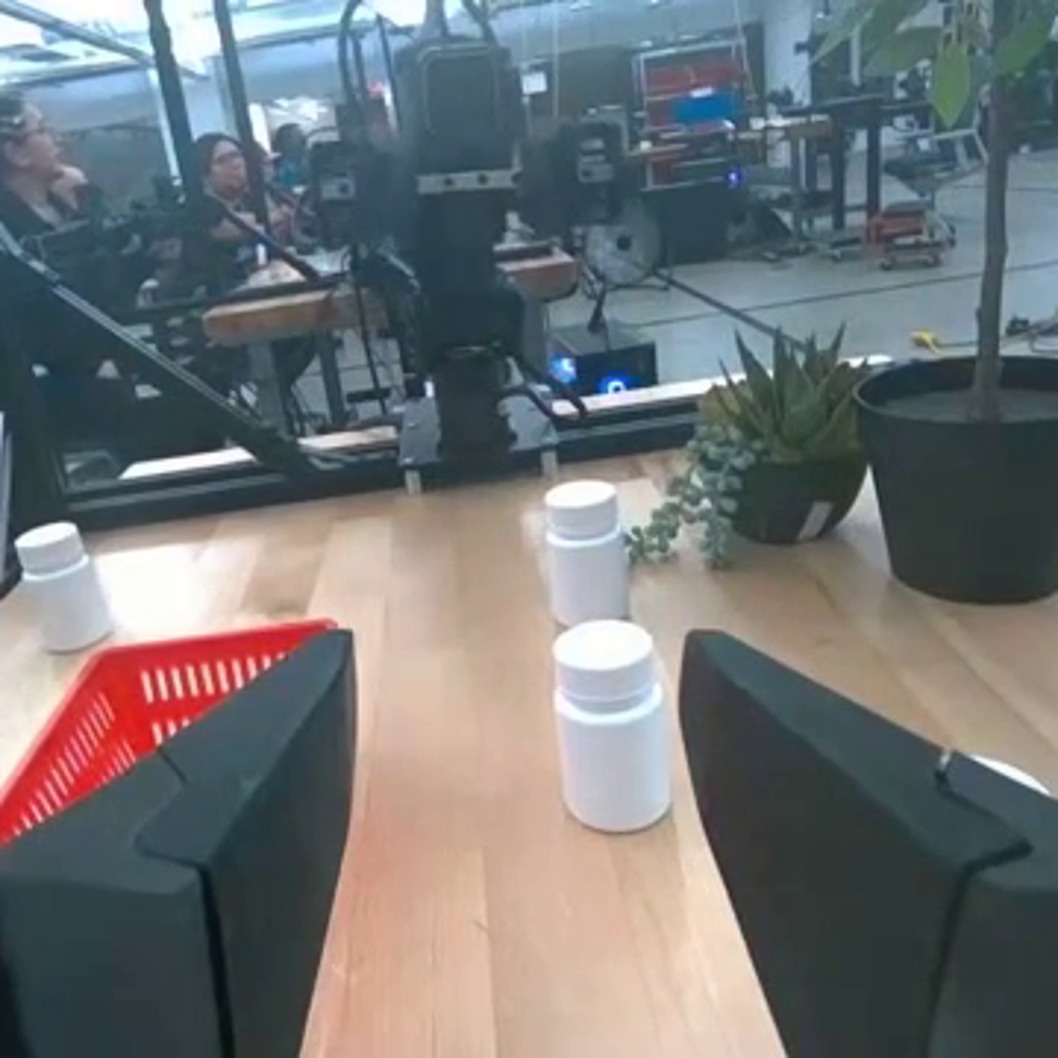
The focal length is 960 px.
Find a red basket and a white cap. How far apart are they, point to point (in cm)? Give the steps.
Red basket: at (151, 686), depth ≈ 43.1 cm
White cap: at (601, 650), depth ≈ 33.8 cm
Offset across the image ≈ 18.9 cm
Depth offset = 43.1 − 33.8 = 9.3 cm
Total distance = √(offset across the image² + depth offset²) = √(18.9² + 9.3²) = 21.1 cm
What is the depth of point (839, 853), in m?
0.07
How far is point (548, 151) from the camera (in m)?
0.54
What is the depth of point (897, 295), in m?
3.55
